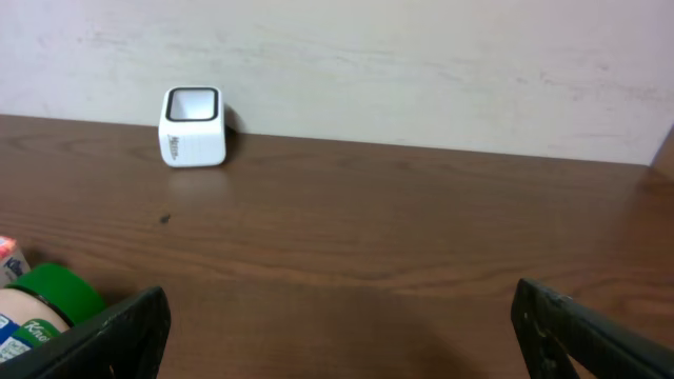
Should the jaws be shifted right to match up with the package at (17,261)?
No
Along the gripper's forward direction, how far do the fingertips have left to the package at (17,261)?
Approx. 15.0 centimeters.
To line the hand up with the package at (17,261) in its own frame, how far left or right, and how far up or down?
Left by 25.7 centimeters, then down by 9.7 centimeters.
